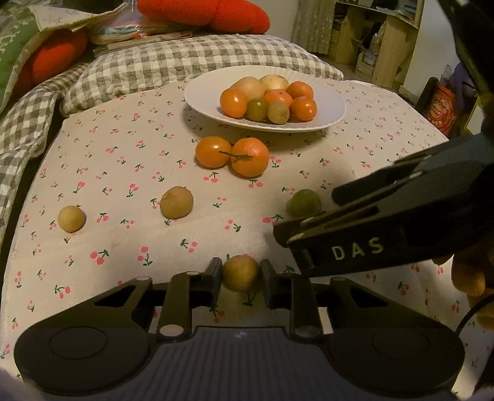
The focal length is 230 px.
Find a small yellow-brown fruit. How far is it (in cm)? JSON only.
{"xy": [241, 272], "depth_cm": 13.8}
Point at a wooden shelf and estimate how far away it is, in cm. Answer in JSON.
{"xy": [389, 40], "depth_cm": 114.5}
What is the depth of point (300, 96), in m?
0.262
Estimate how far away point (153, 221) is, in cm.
18.8
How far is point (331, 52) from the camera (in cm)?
180.4
